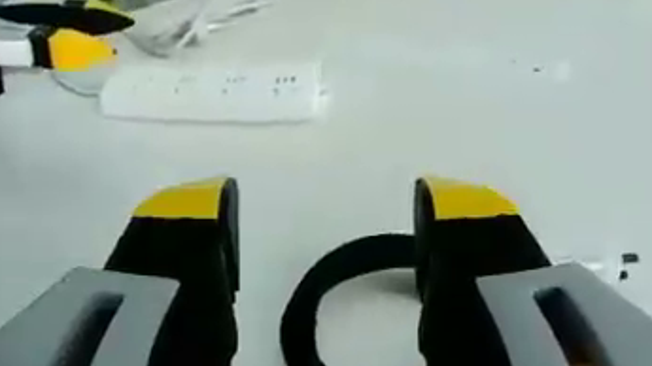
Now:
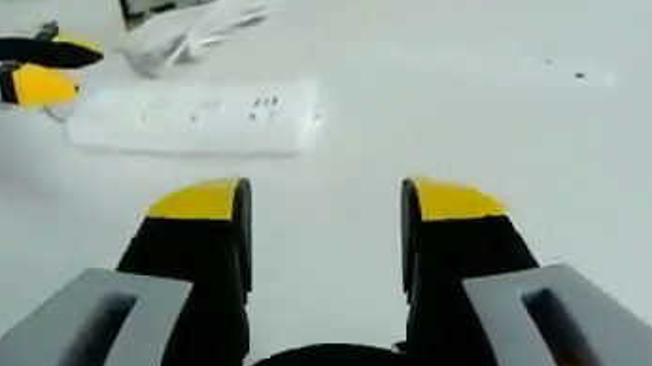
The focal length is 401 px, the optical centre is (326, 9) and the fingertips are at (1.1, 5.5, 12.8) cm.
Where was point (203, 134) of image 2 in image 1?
[232, 106]
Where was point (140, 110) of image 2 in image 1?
[172, 83]
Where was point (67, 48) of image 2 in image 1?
[100, 14]
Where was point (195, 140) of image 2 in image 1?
[225, 110]
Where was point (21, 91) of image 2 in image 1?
[56, 55]
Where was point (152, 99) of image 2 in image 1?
[178, 74]
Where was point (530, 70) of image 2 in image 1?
[504, 69]
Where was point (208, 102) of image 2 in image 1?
[235, 78]
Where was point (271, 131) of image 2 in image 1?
[290, 103]
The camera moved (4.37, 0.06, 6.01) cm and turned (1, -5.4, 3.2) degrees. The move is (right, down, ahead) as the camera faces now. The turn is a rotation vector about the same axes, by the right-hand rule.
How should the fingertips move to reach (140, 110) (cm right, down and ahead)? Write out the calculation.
Match in image 1: (172, 83)
Lens distortion: too large to triangulate
Depth ~ 28.0 cm
Right of the camera ~ -14.4 cm
Down from the camera ~ 7.8 cm
Offset = (right, down, depth) - fingertips = (-14.4, 7.8, 28.0) - (1.1, 5.5, 12.8) = (-15.5, 2.3, 15.2) cm
Is that point where the fingertips would close? no
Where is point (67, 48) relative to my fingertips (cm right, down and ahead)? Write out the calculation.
Match in image 1: (100, 14)
Lens distortion: too large to triangulate
Depth ~ 27.7 cm
Right of the camera ~ -21.2 cm
Down from the camera ~ 3.1 cm
Offset = (right, down, depth) - fingertips = (-21.2, 3.1, 27.7) - (1.1, 5.5, 12.8) = (-22.3, -2.4, 14.9) cm
Is that point where the fingertips would close? no
